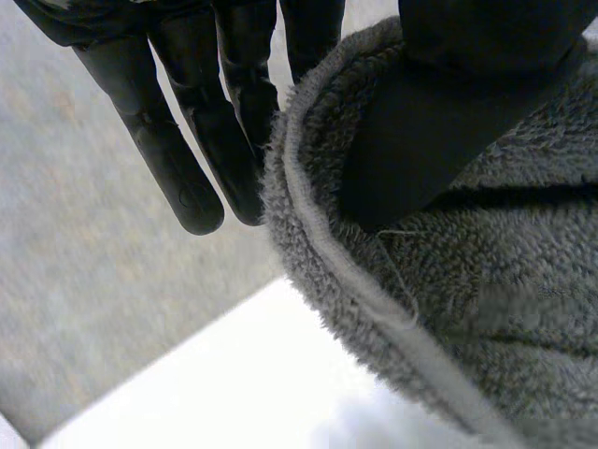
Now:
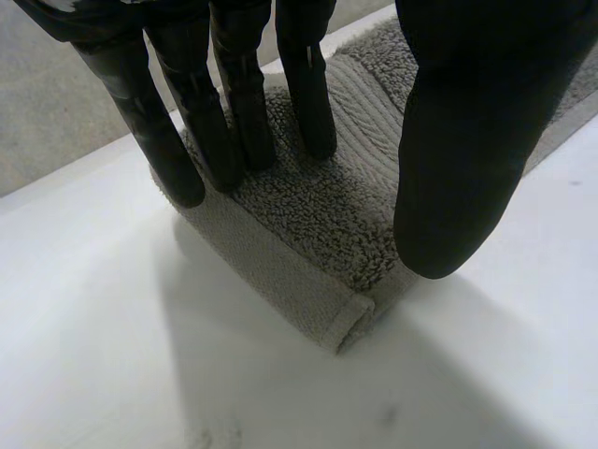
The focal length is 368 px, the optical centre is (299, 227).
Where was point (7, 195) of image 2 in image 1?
[72, 420]
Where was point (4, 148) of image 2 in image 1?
[74, 373]
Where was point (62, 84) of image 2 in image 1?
[126, 309]
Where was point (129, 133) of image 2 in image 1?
[183, 343]
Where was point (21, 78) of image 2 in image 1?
[93, 310]
